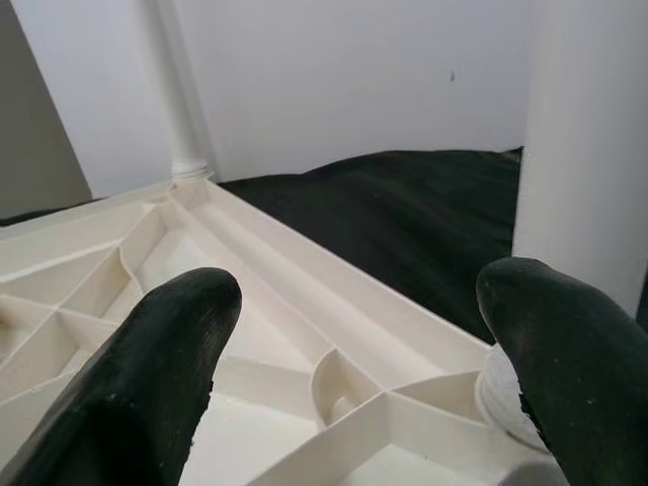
**depth check: the surface at (156, 37) beyond the surface at (548, 316)? Write 1 for yes and 0 for no.**
1

**depth check: the surface at (558, 274) beyond the surface at (267, 95)? Write 1 for yes and 0 for no.**
0

**depth check: the surface at (601, 466) beyond the surface at (505, 275)? Write 1 for yes and 0 for no.**
0

**In this image, is the surface at (171, 115) over 300 mm away from the camera? Write 1 for yes and 0 for no.**
1

